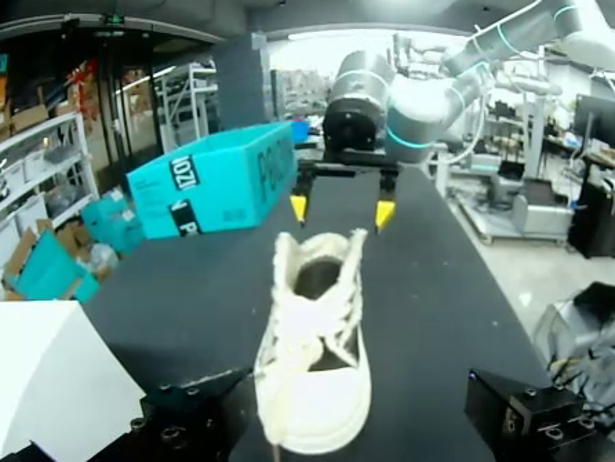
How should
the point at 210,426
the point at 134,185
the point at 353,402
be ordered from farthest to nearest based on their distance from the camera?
the point at 134,185 → the point at 353,402 → the point at 210,426

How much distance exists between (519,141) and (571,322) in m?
3.291

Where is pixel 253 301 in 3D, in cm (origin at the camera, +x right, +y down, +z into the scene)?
(-7.0, 8.6, 35.7)

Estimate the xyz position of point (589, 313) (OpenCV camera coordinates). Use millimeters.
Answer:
(1029, 268, 664)

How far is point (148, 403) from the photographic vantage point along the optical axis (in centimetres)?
6.5

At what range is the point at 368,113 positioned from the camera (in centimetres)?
36.1

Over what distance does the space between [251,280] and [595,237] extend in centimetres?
233.5

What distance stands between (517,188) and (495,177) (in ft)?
0.709

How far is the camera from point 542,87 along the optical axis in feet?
4.969

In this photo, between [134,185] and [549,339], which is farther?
[549,339]

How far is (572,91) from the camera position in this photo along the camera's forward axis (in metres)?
2.868

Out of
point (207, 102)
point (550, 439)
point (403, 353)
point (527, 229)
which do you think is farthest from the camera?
point (207, 102)

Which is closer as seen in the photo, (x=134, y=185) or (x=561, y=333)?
(x=134, y=185)

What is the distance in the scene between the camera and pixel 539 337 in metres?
0.752

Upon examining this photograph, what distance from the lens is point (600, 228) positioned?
1307 millimetres

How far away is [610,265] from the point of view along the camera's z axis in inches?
51.42

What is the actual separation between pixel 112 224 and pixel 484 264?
2204 mm

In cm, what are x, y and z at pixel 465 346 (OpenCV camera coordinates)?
(15.8, 11.5, 24.6)

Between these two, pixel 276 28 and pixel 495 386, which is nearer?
pixel 495 386

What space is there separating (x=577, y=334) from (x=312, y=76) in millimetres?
4329

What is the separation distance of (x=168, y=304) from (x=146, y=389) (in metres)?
0.143

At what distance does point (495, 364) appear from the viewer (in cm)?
21.7

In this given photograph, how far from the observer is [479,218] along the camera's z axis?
6.326 feet
